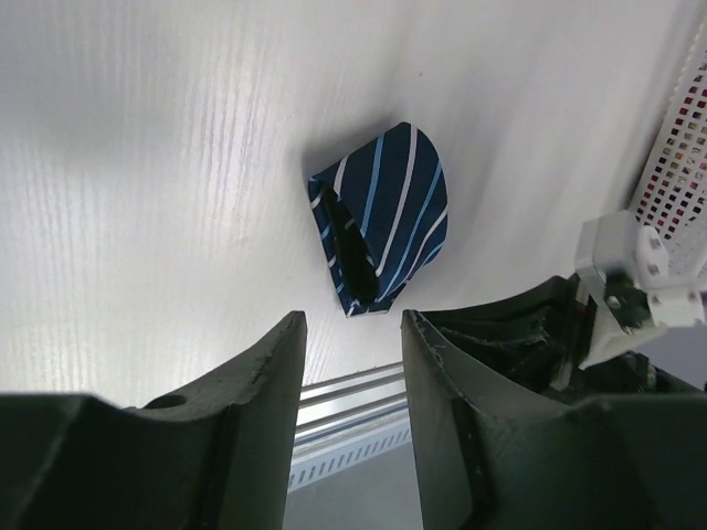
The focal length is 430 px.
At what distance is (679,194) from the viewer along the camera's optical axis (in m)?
0.449

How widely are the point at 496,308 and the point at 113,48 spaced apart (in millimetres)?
252

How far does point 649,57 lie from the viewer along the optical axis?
37.9 cm

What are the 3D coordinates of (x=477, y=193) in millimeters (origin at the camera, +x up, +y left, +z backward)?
(57, -97, -333)

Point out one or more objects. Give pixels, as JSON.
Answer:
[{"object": "navy pale-striped fabric tie", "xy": [398, 210]}]

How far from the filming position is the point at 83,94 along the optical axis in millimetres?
160

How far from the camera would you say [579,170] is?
16.09 inches

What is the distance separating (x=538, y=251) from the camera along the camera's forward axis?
1.458 ft

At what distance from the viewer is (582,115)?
14.38 inches

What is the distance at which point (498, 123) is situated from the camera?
306 millimetres

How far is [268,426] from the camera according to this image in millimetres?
93

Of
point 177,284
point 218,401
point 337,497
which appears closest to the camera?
point 218,401

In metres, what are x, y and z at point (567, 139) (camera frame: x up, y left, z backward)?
(0.111, -0.187, -0.369)

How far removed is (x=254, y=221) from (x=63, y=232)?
88 millimetres

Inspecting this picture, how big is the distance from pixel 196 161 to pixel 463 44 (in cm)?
16.9

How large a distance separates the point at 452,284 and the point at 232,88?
255 millimetres

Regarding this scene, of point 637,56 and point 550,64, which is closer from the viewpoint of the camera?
point 550,64

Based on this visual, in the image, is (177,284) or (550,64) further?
(550,64)
